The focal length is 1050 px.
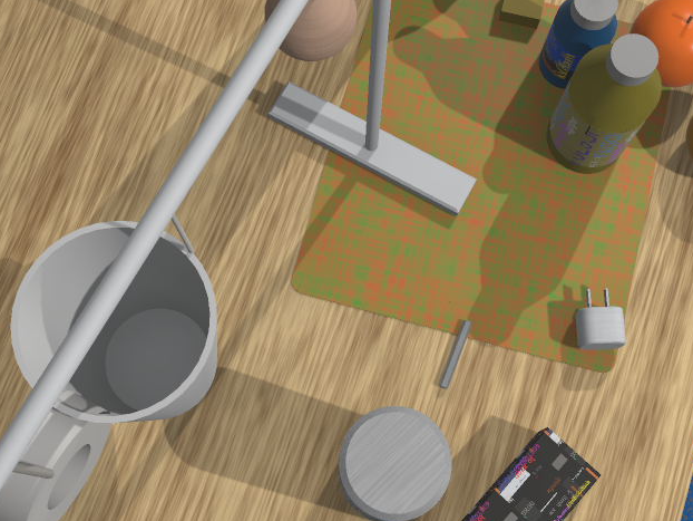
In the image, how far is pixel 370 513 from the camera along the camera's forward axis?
0.608 meters

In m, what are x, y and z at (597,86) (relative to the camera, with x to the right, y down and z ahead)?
(0.163, -0.113, 0.680)

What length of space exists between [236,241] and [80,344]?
15.56 inches

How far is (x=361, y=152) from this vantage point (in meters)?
0.776

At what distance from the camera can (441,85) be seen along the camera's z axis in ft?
2.633

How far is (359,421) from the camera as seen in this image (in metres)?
0.621

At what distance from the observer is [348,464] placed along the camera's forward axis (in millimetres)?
612

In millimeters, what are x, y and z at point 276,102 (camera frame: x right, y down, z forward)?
(-52, -118, 786)

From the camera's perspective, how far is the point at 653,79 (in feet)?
2.231

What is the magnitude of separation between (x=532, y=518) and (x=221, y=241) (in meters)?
0.292

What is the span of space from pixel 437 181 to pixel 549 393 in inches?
6.77

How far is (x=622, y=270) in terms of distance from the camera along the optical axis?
0.766 meters

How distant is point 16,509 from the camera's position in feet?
1.431

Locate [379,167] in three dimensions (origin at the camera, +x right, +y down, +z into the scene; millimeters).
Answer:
(24, -68, 773)

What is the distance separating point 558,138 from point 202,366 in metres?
0.400

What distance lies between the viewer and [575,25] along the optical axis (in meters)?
0.726
